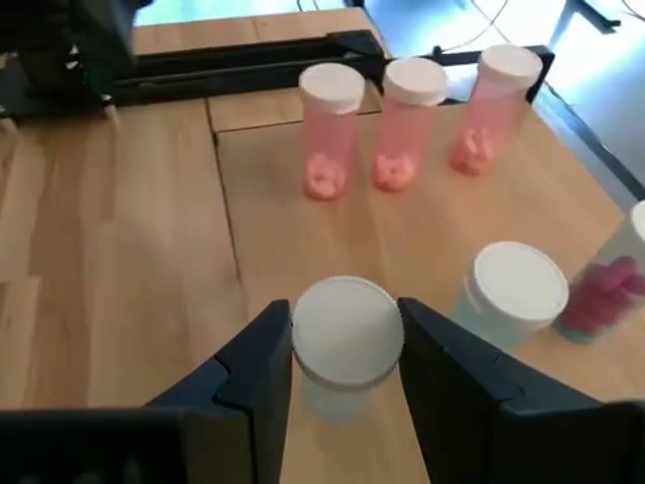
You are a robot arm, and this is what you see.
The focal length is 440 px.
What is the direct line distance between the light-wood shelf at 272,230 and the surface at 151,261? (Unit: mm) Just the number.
201

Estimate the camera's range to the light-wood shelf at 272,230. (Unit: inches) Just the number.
8.2

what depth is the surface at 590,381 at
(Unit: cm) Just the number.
17.6

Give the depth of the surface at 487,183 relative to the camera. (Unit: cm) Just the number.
23.5

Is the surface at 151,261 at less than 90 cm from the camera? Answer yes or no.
Yes

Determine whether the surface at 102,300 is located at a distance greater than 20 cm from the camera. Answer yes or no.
Yes

